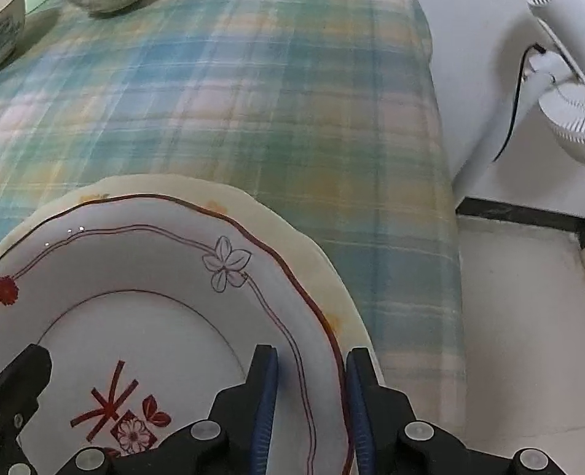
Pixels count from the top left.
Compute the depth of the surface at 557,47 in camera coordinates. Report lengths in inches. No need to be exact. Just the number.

14

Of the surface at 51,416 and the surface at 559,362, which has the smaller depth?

surface at 51,416

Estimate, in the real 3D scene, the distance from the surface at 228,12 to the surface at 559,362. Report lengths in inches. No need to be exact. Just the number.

44

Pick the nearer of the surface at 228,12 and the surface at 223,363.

surface at 223,363

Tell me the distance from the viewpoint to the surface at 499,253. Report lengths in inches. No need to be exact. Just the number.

39

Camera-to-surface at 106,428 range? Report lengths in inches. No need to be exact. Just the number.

5

